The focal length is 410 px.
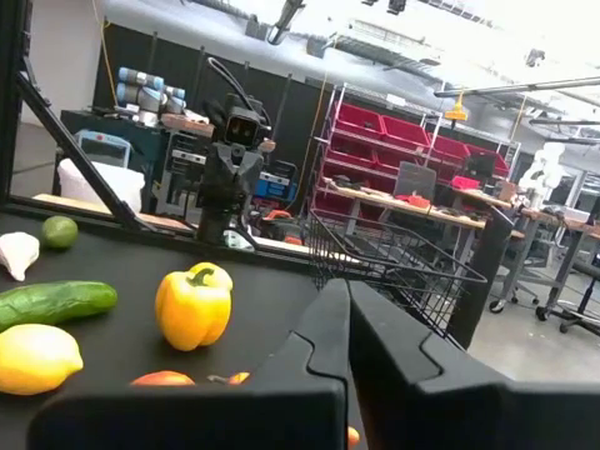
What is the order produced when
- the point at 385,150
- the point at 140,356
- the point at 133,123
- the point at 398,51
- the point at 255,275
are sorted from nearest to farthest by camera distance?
1. the point at 140,356
2. the point at 255,275
3. the point at 133,123
4. the point at 385,150
5. the point at 398,51

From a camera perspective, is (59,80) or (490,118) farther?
(490,118)

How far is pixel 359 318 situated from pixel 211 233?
2.228 ft

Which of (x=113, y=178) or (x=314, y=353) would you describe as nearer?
(x=314, y=353)

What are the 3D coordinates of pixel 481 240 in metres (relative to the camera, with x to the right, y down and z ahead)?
(0.918, 0.079, 2.028)

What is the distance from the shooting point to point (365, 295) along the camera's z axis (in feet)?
0.309

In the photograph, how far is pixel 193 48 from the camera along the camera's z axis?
486.6 centimetres

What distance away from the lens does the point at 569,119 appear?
5050 mm

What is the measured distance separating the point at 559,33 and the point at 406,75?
174.0 centimetres

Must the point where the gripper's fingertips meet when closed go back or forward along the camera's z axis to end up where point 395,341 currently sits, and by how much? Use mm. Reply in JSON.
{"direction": "back", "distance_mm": 38}

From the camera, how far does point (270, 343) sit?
0.503 m

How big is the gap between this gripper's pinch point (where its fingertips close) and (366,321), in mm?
28

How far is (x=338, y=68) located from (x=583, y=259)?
353.5cm

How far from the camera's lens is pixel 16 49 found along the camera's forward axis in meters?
0.620

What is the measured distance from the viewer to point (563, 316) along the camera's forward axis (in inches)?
139.84

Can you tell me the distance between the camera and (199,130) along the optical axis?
8.899 ft

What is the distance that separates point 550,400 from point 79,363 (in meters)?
0.378

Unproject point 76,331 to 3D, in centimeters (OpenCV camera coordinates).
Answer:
(-23.1, 11.1, 42.3)

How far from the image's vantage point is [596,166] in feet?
16.324

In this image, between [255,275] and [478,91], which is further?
[478,91]

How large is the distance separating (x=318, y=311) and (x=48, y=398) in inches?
13.54

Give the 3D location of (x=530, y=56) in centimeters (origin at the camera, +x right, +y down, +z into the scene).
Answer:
(277.3, -202.1, 480.3)

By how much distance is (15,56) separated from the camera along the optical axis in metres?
0.621

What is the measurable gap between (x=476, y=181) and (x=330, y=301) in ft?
15.137

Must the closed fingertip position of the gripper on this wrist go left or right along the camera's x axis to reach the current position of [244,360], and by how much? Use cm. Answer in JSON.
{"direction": "left", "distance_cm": 7.5}

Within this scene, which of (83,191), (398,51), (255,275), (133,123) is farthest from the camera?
(398,51)

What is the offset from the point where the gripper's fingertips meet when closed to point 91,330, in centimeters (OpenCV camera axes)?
(-23.3, 9.3, 32.4)
